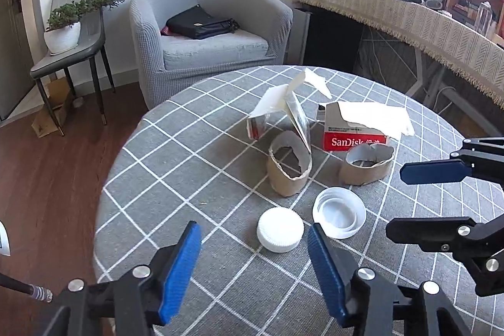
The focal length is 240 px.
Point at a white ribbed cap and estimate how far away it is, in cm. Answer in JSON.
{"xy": [280, 229], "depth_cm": 15.0}
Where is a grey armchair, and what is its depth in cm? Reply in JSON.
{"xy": [216, 51], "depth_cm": 90.6}
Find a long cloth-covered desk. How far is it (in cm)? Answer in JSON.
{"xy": [428, 23], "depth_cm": 58.6}
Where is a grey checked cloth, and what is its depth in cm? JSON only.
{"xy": [216, 296], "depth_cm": 12.4}
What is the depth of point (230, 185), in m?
0.186
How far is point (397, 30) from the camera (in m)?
0.745
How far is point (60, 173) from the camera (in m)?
0.828
